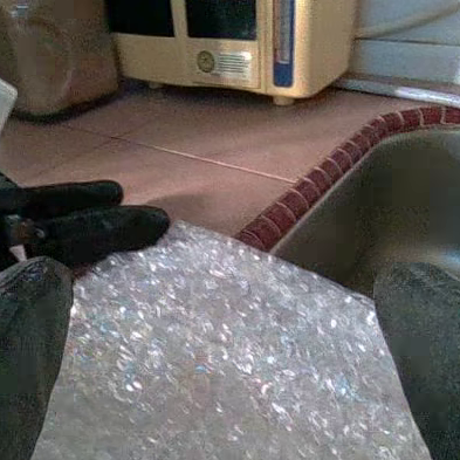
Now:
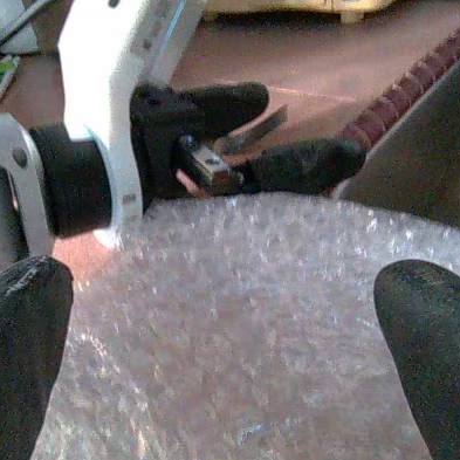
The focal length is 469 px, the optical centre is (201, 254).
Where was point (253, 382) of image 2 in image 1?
[179, 448]
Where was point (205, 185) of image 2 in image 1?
moved
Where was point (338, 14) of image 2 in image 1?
[271, 97]
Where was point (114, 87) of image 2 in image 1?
moved
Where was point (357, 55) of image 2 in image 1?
[287, 136]
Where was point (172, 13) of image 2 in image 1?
moved
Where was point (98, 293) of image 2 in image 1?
hidden
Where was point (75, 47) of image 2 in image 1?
moved
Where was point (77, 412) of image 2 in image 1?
out of view
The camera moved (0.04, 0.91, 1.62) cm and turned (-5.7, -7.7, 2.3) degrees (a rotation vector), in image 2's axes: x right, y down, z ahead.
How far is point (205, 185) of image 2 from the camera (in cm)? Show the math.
Same point in image 1: it moved, so can't triangulate
Depth ≈ 18.7 cm
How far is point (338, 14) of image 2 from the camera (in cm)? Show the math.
Same point in image 1: (271, 97)
Lens distortion: small
Corrected for the turn = (271, 97) rotated by (5.7, 7.7, -2.3) degrees = (334, 33)
Parallax in y = 33 - 14 = 19 px
Pixels from centre = 33 - 254 = -221 px
Depth = (focal length × move down - pixels from centre × move ahead) / parallax = (469 × 0.91 - (-221) × 1.62) / 19 = (426.79 - (-358.02)) / 19 = 784.81 / 19 = 41.3 cm
